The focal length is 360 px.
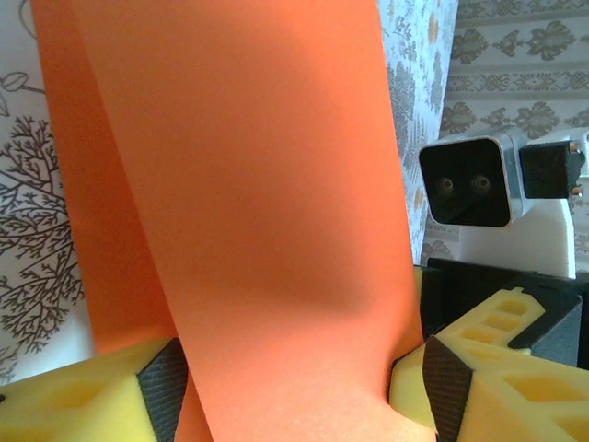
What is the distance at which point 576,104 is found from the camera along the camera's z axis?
0.621 meters

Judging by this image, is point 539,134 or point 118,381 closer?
point 118,381

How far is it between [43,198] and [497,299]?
0.484 ft

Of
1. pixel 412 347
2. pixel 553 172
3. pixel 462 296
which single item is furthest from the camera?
pixel 462 296

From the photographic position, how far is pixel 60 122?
3.49 inches

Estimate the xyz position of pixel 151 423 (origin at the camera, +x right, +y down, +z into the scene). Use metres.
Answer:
(-0.030, 0.042, 0.074)

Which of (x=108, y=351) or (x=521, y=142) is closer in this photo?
(x=108, y=351)

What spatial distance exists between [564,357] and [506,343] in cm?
2.7

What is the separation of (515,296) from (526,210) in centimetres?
4.3

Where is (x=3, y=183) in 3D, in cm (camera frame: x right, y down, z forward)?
(-6.8, -0.9, 8.1)

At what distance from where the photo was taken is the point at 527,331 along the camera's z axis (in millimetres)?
110

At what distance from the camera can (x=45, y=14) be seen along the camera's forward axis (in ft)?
0.272

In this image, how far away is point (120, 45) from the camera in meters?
0.078

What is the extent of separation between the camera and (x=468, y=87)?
2.300 feet

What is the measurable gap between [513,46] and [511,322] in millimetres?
737

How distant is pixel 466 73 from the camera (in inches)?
27.66

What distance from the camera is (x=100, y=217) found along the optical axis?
0.318 ft

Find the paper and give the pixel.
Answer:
(249, 184)
